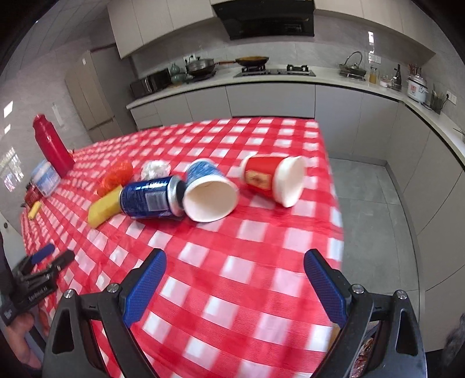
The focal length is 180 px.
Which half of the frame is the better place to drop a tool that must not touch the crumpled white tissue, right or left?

Right

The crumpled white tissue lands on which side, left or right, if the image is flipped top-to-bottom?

Left

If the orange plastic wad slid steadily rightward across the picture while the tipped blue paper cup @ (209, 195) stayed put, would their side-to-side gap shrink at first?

Yes

